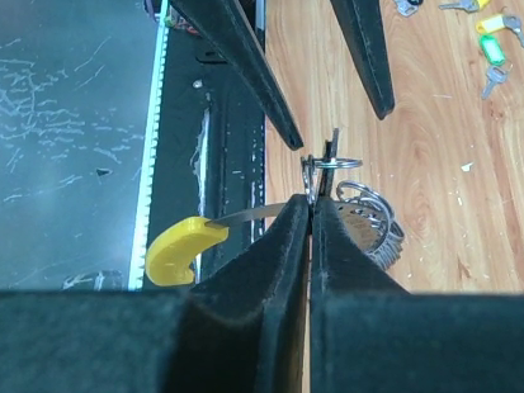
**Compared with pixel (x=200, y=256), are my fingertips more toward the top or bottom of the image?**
top

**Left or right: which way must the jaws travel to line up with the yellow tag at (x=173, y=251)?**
left

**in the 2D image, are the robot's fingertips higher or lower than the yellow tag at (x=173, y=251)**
higher

